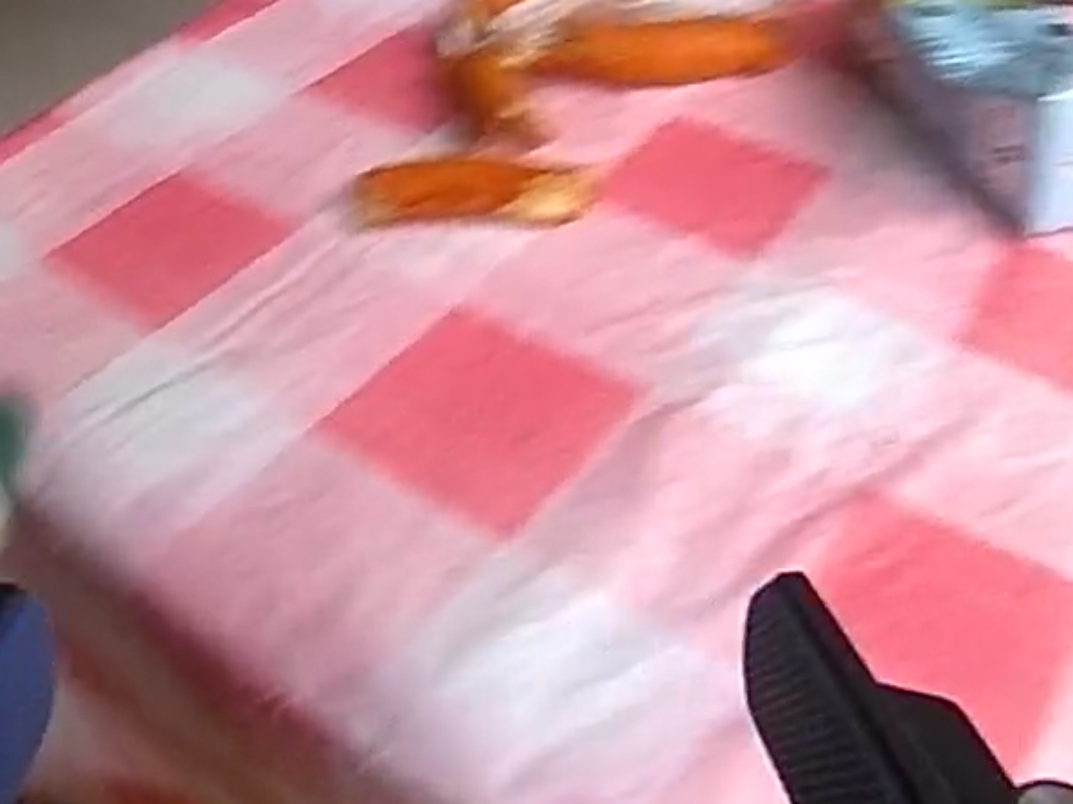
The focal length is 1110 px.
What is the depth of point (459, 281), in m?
0.290
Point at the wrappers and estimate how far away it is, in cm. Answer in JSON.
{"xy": [481, 186], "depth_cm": 30.3}
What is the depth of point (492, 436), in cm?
24.8
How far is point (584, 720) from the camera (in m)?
0.190
